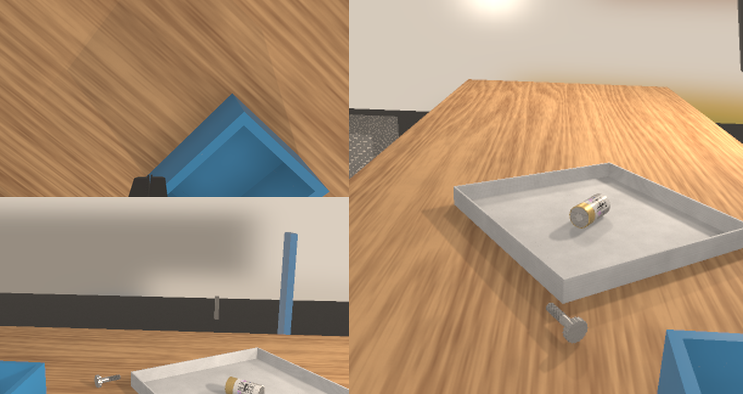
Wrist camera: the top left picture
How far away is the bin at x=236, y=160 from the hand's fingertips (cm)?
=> I'd put it at 16.9 cm.
